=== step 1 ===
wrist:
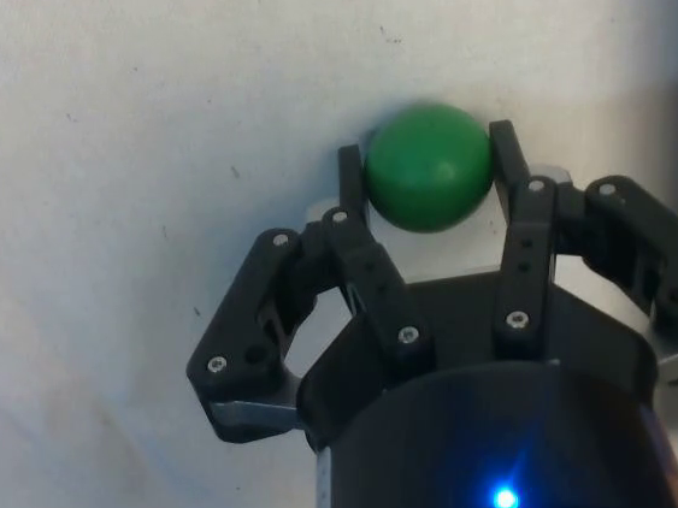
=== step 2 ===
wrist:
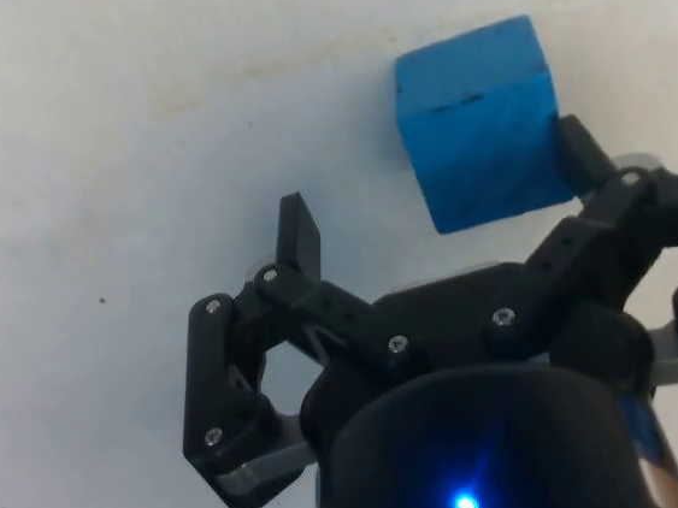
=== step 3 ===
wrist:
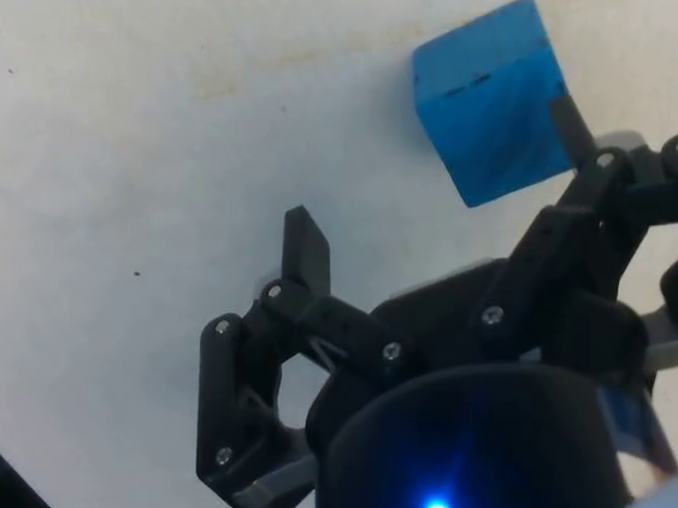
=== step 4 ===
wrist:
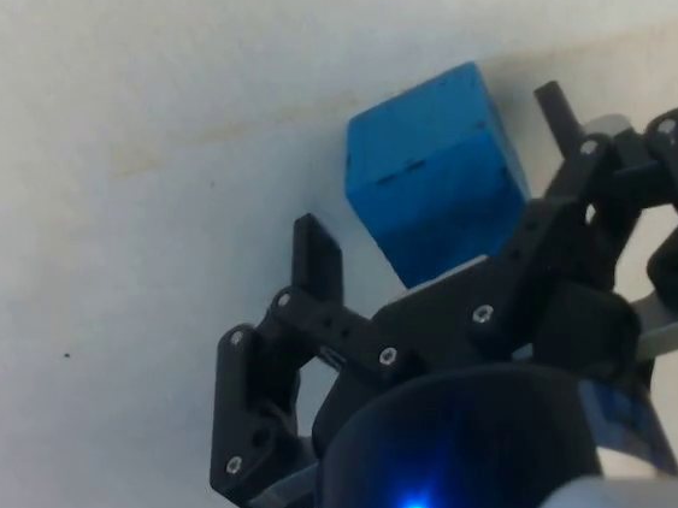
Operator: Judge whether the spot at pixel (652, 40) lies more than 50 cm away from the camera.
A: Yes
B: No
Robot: B
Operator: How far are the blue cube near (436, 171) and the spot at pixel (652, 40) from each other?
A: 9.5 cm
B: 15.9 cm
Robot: A
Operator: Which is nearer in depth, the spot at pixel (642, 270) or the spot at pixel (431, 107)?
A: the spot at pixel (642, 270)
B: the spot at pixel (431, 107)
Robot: B
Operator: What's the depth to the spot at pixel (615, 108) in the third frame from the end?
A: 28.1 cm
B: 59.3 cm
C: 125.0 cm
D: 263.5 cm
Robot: A
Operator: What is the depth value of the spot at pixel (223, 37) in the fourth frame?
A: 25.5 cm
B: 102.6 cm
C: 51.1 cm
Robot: A
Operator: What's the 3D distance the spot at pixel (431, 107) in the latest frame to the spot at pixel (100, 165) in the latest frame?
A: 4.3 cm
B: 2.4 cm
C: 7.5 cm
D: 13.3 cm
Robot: D
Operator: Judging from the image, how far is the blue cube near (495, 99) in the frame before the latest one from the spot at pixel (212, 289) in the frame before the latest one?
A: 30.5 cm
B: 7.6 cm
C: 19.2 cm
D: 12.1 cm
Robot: C
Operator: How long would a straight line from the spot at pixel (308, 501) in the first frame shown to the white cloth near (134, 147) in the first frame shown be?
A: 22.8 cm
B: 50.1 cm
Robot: A
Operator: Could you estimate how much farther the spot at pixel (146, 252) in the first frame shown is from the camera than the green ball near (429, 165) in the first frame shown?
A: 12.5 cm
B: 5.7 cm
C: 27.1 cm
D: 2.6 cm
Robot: B
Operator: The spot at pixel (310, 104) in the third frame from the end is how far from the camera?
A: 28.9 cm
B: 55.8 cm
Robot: A
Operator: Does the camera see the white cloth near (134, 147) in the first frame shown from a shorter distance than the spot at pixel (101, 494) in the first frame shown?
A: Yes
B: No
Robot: A
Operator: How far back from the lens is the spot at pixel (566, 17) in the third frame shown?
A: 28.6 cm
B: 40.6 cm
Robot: A
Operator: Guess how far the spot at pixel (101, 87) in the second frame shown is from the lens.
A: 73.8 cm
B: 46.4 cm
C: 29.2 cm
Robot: C
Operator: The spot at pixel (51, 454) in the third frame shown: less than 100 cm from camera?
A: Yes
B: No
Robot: A
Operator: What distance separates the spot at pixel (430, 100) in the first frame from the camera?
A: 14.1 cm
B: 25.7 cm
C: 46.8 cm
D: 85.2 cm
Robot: B
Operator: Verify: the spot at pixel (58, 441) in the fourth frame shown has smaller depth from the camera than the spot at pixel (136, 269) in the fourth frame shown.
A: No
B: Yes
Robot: A
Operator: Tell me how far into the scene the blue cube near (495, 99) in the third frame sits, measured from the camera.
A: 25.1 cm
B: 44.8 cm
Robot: A
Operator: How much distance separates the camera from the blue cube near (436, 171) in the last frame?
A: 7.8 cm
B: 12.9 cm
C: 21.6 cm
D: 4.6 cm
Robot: C
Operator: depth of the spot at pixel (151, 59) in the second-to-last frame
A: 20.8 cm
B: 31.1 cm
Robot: B
